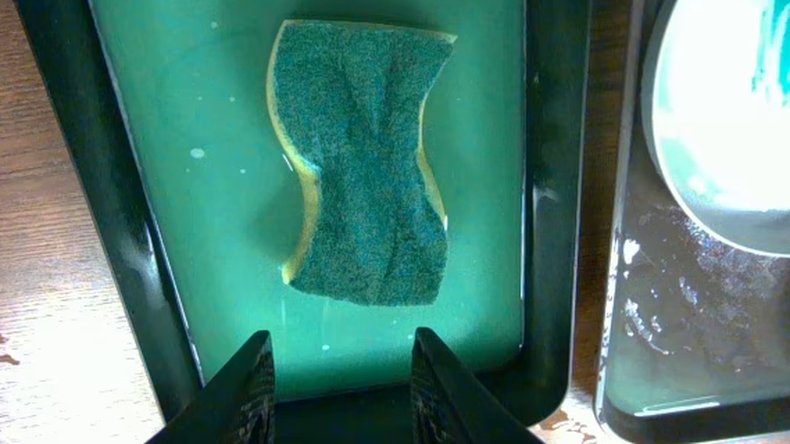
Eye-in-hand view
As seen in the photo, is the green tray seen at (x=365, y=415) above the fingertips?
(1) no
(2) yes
(1)
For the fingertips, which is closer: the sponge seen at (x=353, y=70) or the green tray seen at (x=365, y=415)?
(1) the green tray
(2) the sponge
(2)
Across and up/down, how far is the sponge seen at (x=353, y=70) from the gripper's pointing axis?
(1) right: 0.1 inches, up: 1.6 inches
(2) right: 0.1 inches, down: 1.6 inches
(1)
